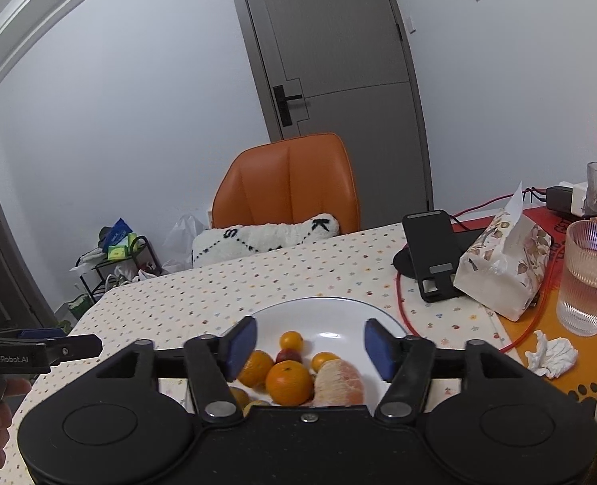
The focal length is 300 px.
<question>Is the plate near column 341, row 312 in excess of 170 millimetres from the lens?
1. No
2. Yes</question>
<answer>2.</answer>
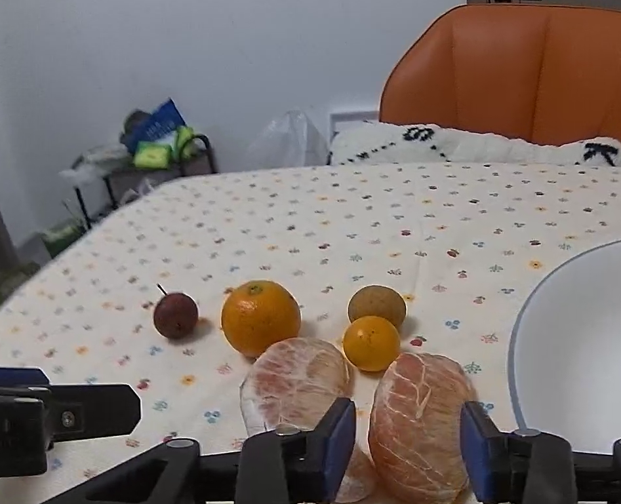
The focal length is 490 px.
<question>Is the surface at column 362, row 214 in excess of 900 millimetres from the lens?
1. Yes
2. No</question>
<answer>2.</answer>
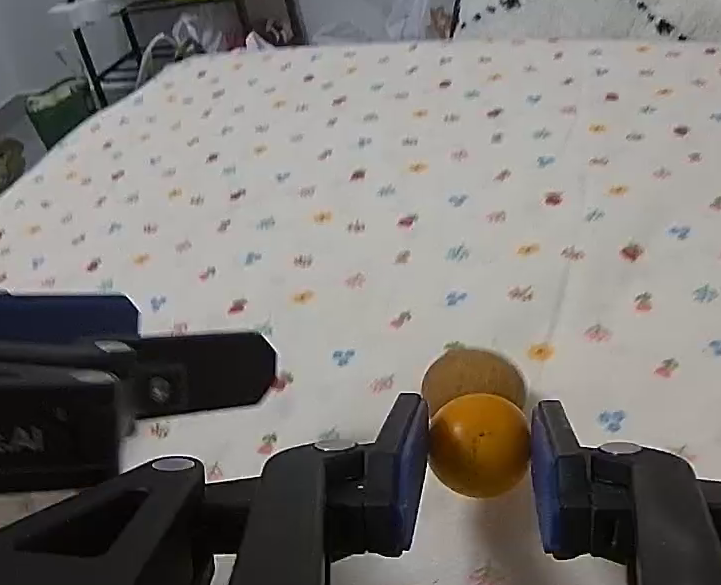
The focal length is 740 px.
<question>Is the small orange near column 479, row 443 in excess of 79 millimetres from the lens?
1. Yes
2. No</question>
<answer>1.</answer>
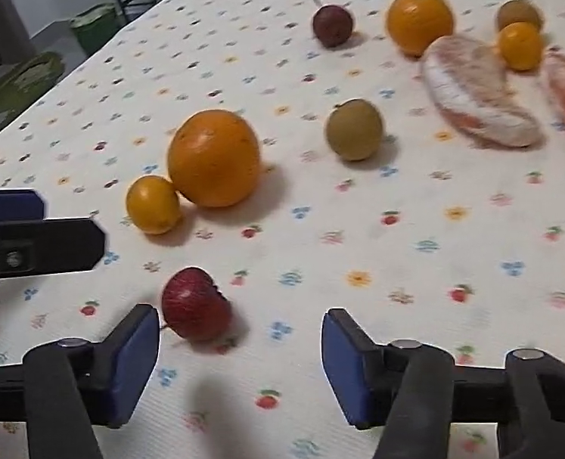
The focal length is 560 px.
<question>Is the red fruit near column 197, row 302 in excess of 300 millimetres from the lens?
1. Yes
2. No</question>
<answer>2.</answer>
